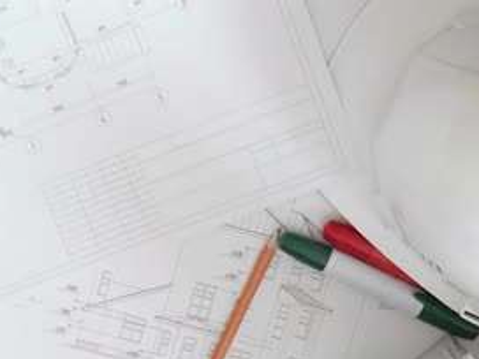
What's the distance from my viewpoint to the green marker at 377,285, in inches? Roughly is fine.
~37 inches
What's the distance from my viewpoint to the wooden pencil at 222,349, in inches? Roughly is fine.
~37 inches
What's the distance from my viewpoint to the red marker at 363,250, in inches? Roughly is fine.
~37 inches
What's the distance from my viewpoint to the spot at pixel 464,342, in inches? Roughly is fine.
~37 inches
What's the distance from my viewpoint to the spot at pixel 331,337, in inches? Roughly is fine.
~37 inches
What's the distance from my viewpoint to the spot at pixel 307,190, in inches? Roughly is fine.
~37 inches
